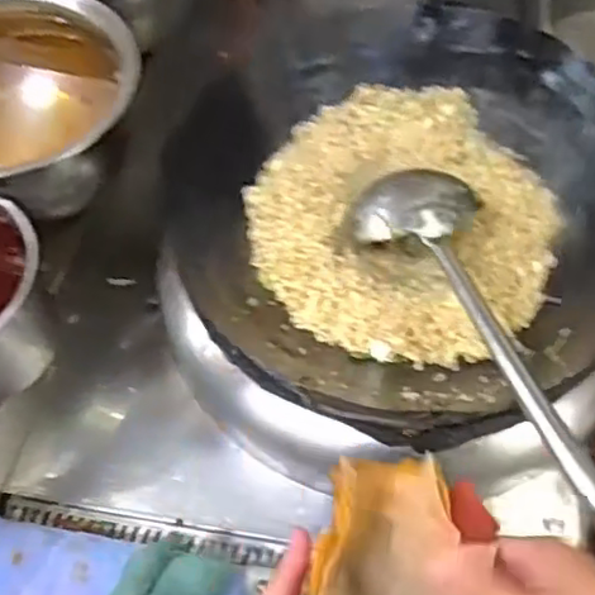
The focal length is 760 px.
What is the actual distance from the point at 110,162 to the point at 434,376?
43.1cm

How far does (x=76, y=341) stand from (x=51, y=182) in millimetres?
176

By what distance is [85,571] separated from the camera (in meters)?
0.665

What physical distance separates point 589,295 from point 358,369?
0.708 feet

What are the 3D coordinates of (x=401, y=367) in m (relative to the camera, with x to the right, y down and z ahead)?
(0.096, 0.065, 0.687)

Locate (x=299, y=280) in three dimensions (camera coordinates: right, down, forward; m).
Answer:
(0.003, -0.014, 0.733)

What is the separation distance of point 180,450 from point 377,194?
0.332 metres

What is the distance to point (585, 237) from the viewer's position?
68.7cm

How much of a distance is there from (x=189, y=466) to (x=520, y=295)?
1.239 feet

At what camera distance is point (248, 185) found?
0.771 m

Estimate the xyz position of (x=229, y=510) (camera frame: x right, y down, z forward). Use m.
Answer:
(-0.069, 0.216, 0.758)

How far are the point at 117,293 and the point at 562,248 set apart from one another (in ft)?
1.641

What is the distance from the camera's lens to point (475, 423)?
683 mm

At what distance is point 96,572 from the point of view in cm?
66.7

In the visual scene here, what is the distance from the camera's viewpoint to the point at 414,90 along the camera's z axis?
0.826 meters

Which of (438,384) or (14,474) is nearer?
(438,384)

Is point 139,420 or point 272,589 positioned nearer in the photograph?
point 272,589

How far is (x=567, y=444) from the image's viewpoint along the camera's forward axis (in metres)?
0.523

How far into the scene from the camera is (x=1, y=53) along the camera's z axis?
0.912m

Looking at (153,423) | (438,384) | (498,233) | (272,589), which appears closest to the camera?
(272,589)

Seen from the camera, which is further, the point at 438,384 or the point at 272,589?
the point at 438,384

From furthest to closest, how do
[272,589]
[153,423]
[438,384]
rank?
[153,423], [438,384], [272,589]

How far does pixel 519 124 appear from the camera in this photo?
2.635 feet
